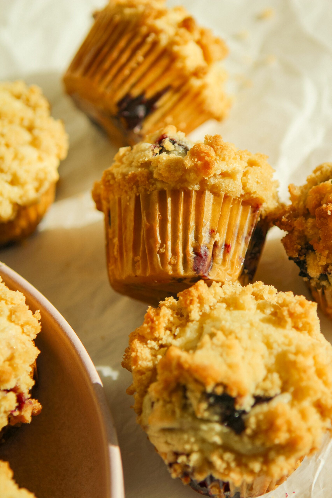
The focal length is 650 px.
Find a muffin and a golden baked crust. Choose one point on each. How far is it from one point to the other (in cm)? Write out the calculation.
Muffin: pixel (183, 213), depth ≈ 24.5 cm
Golden baked crust: pixel (189, 169), depth ≈ 24.1 cm
Offset in the image plane ≈ 1.6 cm
Depth offset = 24.5 - 24.1 = 0.4 cm
Straight-line distance = √(offset in the image plane² + depth offset²) = √(1.6² + 0.4²) = 1.6 cm
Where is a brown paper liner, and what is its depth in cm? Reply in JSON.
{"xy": [134, 82], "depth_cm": 30.1}
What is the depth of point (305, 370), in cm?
20.9
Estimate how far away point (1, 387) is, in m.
0.224
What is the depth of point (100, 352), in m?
0.287
